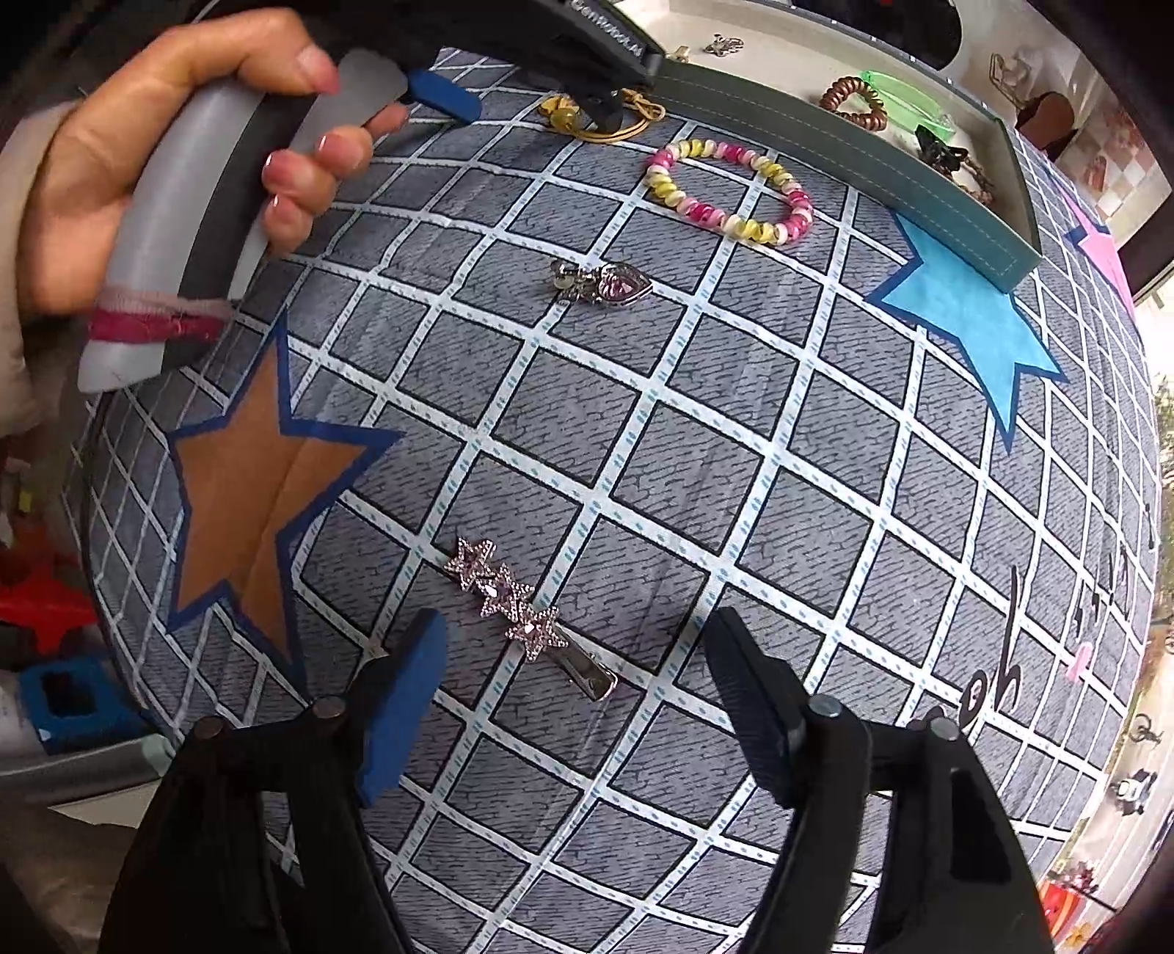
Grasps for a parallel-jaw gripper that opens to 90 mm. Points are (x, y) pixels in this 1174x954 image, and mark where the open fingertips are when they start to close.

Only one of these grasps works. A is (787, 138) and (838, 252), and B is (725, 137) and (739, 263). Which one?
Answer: B

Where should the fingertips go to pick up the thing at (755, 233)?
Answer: [[707, 136], [755, 266]]

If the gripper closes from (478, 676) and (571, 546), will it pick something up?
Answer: Yes

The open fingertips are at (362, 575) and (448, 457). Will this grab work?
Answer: No

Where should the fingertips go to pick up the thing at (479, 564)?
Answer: [[492, 666], [572, 567]]

